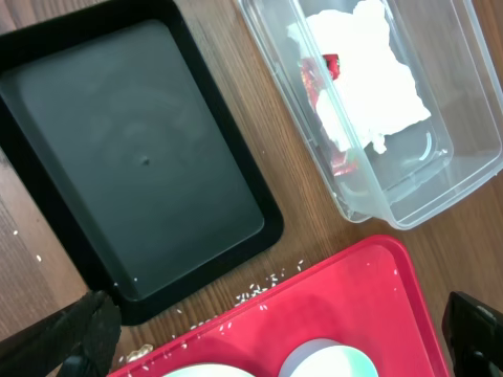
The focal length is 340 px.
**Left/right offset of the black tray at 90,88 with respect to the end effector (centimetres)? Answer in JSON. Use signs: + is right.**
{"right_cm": -18.5}

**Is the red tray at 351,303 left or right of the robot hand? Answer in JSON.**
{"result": "right"}

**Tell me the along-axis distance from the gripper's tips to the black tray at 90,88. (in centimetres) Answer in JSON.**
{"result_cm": 26.7}

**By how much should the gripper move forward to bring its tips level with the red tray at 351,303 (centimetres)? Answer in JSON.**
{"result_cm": 24.6}

